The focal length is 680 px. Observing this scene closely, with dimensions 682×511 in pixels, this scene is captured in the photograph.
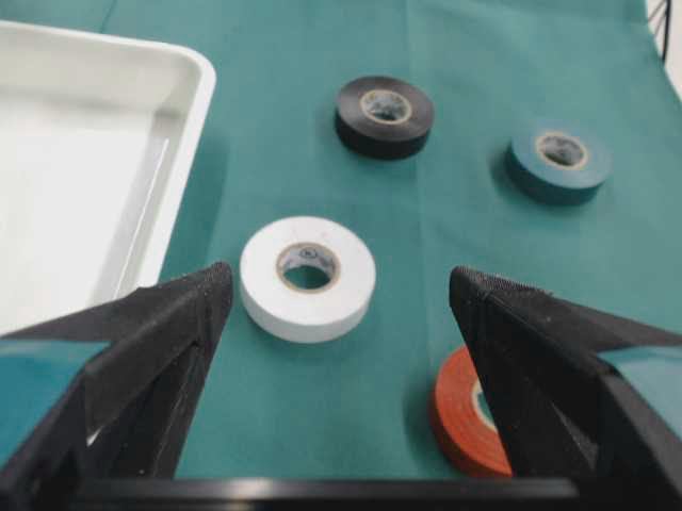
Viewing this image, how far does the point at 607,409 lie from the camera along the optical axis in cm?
9.1

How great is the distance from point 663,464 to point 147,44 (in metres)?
0.425

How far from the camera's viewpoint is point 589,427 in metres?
0.100

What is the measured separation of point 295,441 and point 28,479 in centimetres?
25.0

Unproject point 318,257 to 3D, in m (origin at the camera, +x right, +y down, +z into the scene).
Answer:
(-0.006, 0.004, 0.388)

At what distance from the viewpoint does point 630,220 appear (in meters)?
0.459

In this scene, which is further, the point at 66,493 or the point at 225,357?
the point at 225,357

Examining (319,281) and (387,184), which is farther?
(387,184)

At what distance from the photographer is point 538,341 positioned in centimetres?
11.6

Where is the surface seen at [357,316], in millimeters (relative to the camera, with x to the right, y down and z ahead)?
(15, 36, 367)

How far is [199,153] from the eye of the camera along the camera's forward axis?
44.4cm

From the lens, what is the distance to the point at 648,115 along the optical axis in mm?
538

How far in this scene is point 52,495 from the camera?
89 millimetres

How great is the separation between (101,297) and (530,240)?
263mm

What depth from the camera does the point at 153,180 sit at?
0.421 m

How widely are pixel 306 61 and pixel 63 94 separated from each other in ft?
0.589

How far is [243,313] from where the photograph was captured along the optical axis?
371 millimetres

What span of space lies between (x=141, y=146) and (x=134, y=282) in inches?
5.51

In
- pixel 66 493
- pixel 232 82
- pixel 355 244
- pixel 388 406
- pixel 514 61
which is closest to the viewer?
pixel 66 493

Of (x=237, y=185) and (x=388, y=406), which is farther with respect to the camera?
(x=237, y=185)

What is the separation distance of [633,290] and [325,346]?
200mm

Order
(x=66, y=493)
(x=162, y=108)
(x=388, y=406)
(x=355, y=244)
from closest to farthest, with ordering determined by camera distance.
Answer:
(x=66, y=493), (x=388, y=406), (x=355, y=244), (x=162, y=108)

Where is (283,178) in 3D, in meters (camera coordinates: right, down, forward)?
(-0.030, -0.047, 0.441)
